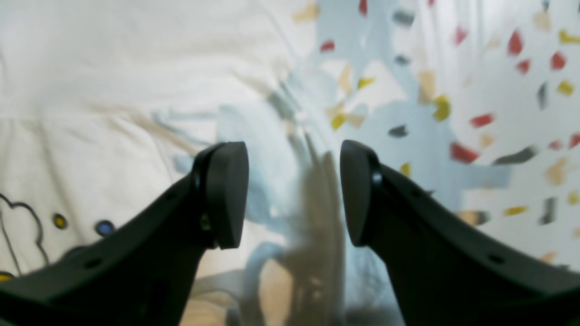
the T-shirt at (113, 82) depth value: 132 millimeters.
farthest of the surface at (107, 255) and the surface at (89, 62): The surface at (89, 62).
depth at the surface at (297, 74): 125 millimeters.
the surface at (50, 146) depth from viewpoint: 143 millimeters.
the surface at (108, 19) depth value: 127 millimeters.
